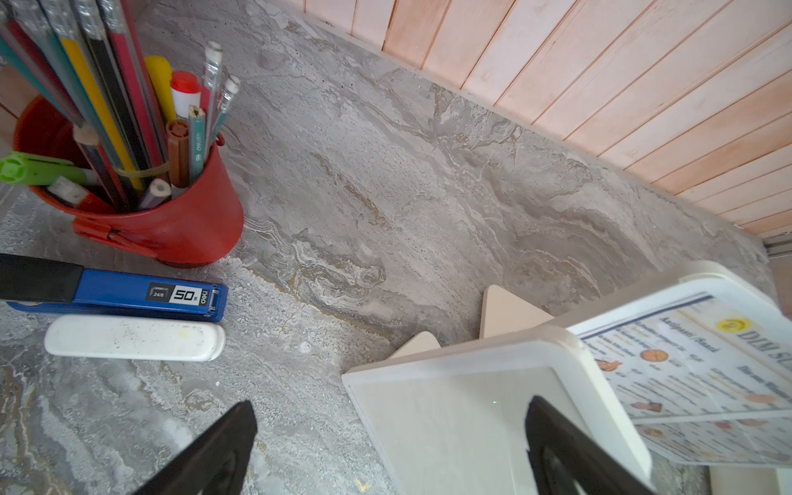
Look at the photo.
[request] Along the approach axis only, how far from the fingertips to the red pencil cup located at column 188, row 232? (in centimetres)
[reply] ~12.2 centimetres.
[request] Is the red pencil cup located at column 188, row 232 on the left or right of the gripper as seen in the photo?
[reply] Left.
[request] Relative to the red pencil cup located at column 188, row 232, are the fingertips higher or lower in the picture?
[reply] Lower.
